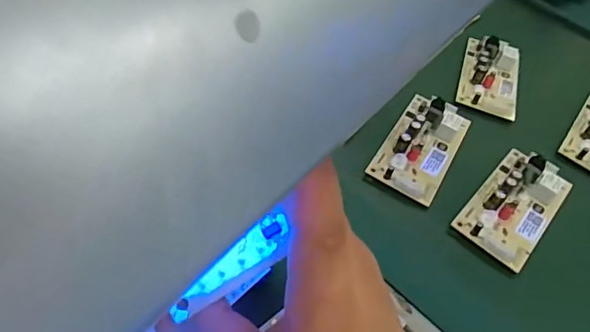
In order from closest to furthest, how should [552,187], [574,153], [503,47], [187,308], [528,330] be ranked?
[187,308]
[528,330]
[552,187]
[574,153]
[503,47]

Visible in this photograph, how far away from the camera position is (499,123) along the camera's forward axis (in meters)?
0.435

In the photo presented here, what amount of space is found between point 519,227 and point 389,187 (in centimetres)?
10.1

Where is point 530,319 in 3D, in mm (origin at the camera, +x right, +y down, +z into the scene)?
(165, 108, 335)

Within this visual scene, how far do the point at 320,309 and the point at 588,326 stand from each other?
0.878 ft

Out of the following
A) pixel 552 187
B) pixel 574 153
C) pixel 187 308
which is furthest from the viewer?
pixel 574 153

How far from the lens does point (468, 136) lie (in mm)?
421

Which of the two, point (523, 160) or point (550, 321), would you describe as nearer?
point (550, 321)

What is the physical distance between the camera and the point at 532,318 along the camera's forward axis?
33.5cm

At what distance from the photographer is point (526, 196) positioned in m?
0.378

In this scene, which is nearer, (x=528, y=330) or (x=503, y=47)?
(x=528, y=330)

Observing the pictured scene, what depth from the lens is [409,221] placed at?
0.367m

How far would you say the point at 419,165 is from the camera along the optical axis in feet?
1.271

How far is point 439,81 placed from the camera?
1.521 ft

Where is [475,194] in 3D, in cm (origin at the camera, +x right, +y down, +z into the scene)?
(14.2, 2.2, 37.5)

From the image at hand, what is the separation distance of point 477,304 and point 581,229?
0.110 metres

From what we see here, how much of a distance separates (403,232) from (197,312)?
0.229 metres

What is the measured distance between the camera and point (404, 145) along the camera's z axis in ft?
1.260

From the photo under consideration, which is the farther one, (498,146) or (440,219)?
(498,146)

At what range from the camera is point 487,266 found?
1.134 ft

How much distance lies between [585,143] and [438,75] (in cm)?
14.3

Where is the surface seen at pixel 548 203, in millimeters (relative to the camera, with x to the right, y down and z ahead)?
(201, 30, 378)
